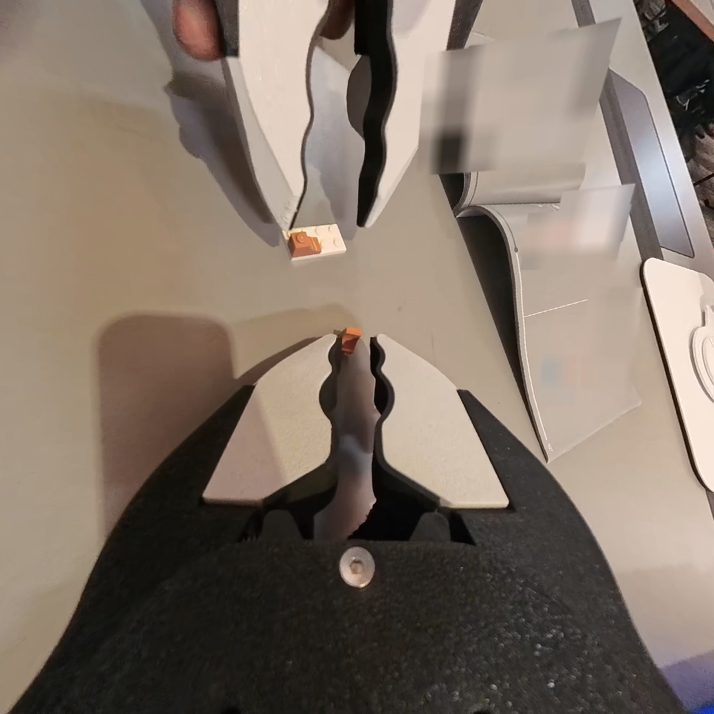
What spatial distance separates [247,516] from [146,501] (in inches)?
0.86

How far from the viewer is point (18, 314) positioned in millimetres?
109

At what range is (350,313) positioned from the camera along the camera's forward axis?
163mm

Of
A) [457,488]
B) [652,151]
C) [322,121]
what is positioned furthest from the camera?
[652,151]

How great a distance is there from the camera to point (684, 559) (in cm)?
22.9

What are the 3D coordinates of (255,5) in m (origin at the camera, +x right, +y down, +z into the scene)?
(-0.028, -0.097, 0.083)

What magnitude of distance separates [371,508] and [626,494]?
0.207m

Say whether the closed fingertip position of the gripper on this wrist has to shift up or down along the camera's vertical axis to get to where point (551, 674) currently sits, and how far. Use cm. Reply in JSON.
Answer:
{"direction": "down", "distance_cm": 5.1}

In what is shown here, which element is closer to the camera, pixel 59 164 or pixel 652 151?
pixel 59 164

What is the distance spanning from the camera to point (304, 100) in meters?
0.101

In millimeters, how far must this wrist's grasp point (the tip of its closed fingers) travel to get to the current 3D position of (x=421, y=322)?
55

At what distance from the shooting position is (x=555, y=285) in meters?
0.206

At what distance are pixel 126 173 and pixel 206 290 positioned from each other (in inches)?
2.43

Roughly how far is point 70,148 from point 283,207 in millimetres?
95

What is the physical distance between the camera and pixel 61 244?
11.9 cm

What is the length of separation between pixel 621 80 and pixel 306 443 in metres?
0.617

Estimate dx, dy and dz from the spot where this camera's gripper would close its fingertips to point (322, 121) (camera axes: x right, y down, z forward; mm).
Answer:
(-21, -137, 40)

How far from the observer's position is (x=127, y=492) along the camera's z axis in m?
0.110

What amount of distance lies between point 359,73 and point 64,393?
0.607 feet

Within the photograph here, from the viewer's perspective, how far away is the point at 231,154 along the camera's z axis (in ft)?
0.511

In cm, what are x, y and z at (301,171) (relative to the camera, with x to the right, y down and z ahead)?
(-2.1, -7.0, 11.4)

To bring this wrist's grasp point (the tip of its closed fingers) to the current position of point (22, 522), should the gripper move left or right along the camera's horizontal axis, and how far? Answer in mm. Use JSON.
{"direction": "left", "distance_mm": 109}

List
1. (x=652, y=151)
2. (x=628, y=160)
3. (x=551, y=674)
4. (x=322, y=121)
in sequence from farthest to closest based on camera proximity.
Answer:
(x=652, y=151) > (x=628, y=160) > (x=322, y=121) > (x=551, y=674)

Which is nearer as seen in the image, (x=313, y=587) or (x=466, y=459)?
(x=313, y=587)

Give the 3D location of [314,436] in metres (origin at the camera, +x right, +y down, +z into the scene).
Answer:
(-0.011, 0.021, 0.078)

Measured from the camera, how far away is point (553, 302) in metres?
0.206
